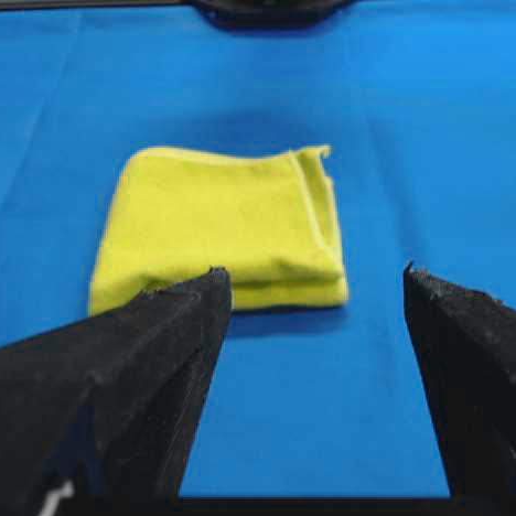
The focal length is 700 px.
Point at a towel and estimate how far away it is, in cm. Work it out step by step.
Position in the image: (193, 212)
Opposite edges: (105, 231), (338, 223)
Apparent size = sqrt((338 - 105)**2 + (231 - 223)**2) = 233 px
Physical size ~ 14.4 cm
Depth = focal length * physical size / apparent size = 700 * 14.4 / 233 = 43.3 cm
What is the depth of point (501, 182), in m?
0.509
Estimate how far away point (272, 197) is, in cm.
46.0
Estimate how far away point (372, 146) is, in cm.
54.7
